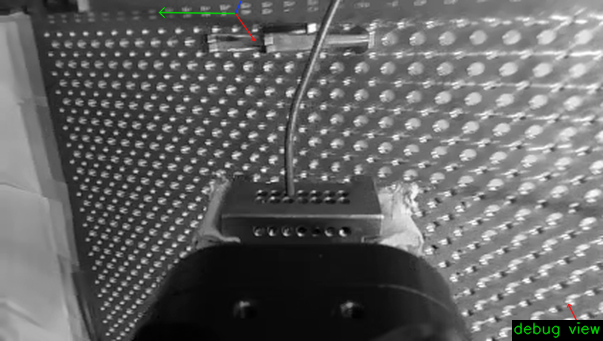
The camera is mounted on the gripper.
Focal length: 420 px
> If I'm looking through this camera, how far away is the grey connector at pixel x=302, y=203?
The depth is 11.9 centimetres.
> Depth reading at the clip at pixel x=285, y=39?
It's roughly 34.0 centimetres from the lens.
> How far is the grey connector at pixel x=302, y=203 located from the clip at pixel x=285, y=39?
25.0 centimetres or so.
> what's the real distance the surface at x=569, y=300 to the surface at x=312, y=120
Around 23.4 centimetres, point to point.
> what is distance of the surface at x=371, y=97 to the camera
Estimated at 32.7 centimetres.
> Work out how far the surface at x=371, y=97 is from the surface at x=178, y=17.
I get 19.0 centimetres.
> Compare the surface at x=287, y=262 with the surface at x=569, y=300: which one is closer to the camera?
The surface at x=287, y=262 is in front.
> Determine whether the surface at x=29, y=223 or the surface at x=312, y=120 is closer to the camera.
The surface at x=312, y=120 is the nearer one.
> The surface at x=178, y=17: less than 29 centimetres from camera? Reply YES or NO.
NO.
